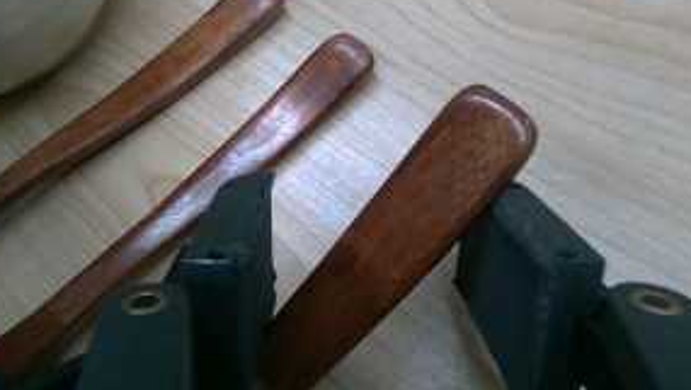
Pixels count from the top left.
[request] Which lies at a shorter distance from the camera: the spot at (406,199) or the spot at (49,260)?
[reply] The spot at (406,199)
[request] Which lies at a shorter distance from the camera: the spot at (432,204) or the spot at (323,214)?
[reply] The spot at (432,204)
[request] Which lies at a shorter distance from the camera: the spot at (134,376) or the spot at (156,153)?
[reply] The spot at (134,376)
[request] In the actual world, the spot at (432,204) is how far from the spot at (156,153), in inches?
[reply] Approx. 3.5 inches
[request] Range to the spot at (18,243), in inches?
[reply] Approx. 5.3 inches
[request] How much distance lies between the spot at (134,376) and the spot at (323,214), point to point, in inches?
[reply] Approx. 3.0 inches
